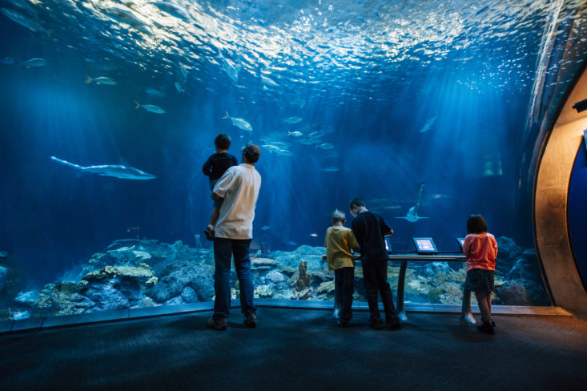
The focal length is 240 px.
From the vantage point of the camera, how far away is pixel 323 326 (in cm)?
281

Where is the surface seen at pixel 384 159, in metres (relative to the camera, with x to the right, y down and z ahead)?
(9.37, -3.66, 24.61)

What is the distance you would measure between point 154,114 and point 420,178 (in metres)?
25.2

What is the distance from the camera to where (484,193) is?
62.1 feet

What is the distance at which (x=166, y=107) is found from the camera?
56.9 ft

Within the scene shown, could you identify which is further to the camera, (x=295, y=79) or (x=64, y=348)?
(x=295, y=79)

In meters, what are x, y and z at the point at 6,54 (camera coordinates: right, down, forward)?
(-14.05, -6.91, 11.88)

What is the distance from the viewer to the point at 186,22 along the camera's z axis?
8754mm

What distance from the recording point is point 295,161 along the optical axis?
29032 millimetres

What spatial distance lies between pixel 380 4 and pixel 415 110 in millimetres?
11557

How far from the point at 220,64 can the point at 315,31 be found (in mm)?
5456

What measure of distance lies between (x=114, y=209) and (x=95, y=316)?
76.9 ft

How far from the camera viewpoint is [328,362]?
5.88ft

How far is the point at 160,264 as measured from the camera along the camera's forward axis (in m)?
13.2

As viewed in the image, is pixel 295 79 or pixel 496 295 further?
pixel 295 79

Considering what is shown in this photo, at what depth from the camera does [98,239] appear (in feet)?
68.6

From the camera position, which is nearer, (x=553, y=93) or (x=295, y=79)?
(x=553, y=93)

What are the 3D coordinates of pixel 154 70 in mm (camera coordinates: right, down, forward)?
(-7277, -6548, 12705)

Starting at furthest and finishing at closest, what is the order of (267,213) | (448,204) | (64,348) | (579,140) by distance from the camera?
(267,213)
(448,204)
(579,140)
(64,348)

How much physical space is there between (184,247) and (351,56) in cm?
1463

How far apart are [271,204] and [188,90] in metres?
19.9

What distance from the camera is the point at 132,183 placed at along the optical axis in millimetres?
21230

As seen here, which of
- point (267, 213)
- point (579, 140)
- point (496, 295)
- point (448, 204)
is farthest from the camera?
point (267, 213)
